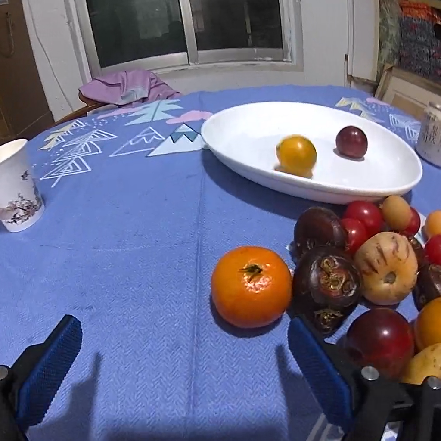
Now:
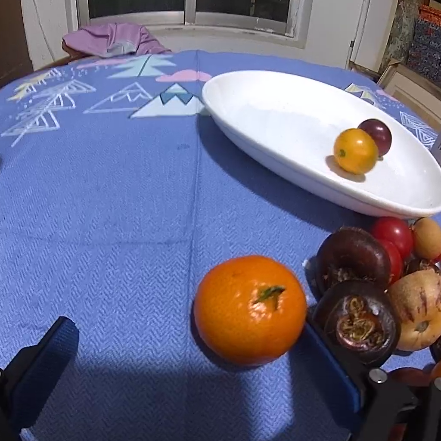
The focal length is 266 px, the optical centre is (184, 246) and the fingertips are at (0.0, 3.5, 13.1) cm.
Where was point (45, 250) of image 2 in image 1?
[89, 257]
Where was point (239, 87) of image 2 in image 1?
[234, 121]
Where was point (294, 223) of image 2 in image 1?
[279, 220]
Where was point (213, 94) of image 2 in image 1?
[210, 132]
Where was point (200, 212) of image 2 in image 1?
[205, 220]
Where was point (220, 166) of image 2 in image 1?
[220, 186]
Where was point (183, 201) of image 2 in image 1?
[192, 214]
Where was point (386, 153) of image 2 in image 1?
[365, 153]
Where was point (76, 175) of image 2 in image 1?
[108, 204]
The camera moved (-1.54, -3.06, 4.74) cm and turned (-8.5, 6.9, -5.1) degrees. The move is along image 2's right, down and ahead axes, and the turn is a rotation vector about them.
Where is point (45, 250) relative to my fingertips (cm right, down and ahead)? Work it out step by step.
In image 1: (89, 257)
Lens distortion: significant, but it mostly cancels in the depth
Corrected for the turn = (89, 257) rotated by (8.5, -6.9, 5.1) degrees = (51, 206)
Shift in y = 206 - 250 = -44 px
Pixels from centre = 206 - 246 = -40 px
Depth = (focal length × move down - pixels from centre × move ahead) / shift = (266 × (-3.06) - (-40) × 4.74) / (-44) = (-813.96 - (-189.6)) / (-44) = -624.36 / (-44) = 14.2 cm
Right of the camera ≈ -8.2 cm
Down from the camera ≈ 0.2 cm
Offset = (right, down, depth) - fingertips = (-8.2, 0.2, 14.2) - (0.0, 3.5, 13.1) = (-8.2, -3.3, 1.1) cm
Between the fingers? no
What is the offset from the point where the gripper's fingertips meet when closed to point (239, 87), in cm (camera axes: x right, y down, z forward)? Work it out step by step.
In image 1: (234, 121)
Lens distortion: too large to triangulate
Depth ≈ 24.6 cm
Right of the camera ≈ 6.0 cm
Down from the camera ≈ -17.2 cm
Offset = (right, down, depth) - fingertips = (6.0, -17.2, 24.6) - (0.0, 3.5, 13.1) = (6.0, -20.7, 11.5) cm
Between the fingers? no
